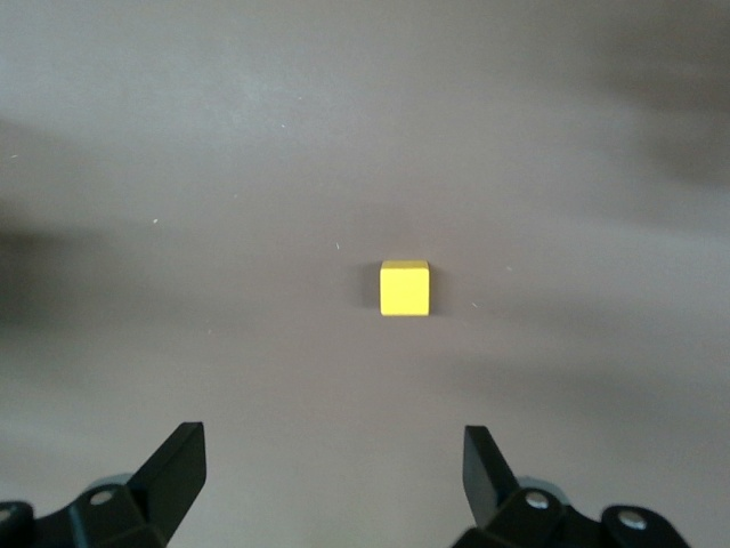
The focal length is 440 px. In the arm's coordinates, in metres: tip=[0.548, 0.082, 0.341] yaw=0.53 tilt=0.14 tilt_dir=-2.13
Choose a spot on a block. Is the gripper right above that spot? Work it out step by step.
Block: at (404, 279)
Going straight down, the gripper lands at: (391, 281)
Error right in the picture ≈ 0.014 m
Error up in the picture ≈ 0.002 m
Picture right, in the arm's axes = (cos(yaw), sin(yaw)) = (cos(0.53), sin(0.53)) = (0.863, 0.506)
Picture up, in the arm's axes = (-sin(yaw), cos(yaw)) = (-0.506, 0.863)
Move = error right * picture right + error up * picture up = 0.014 * (0.863, 0.506) + 0.002 * (-0.506, 0.863) = (0.011, 0.009) m
Target = tip + move = (0.548, 0.082) + (0.011, 0.009) = (0.559, 0.091) m
Distance to move = sqrt(0.011^2 + 0.009^2) = 0.014 m
Lined up (within 0.02 m)? 0.014 < 0.02, so yes
